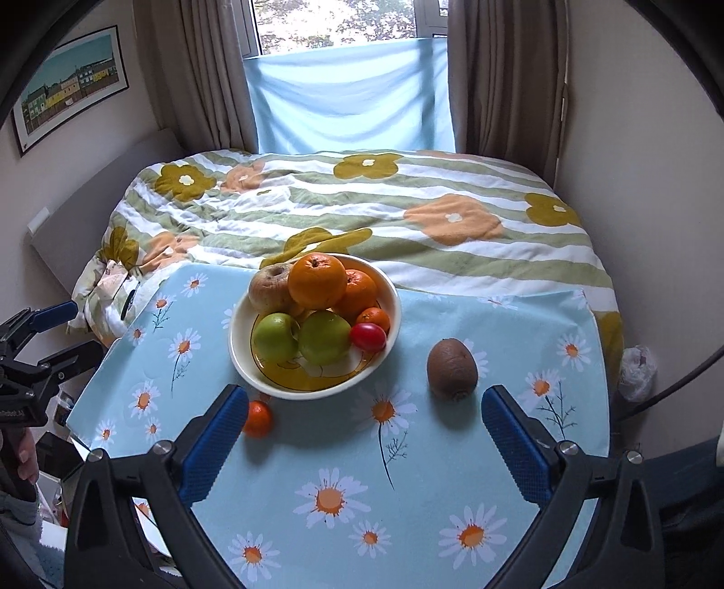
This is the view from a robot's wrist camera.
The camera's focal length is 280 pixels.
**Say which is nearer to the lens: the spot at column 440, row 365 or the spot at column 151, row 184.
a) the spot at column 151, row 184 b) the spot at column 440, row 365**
b

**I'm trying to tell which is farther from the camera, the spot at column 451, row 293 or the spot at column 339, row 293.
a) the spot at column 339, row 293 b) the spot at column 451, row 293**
b

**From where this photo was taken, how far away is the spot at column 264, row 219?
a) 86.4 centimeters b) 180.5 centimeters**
a

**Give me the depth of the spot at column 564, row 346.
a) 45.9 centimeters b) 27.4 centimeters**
b

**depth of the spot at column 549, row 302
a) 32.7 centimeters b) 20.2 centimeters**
a

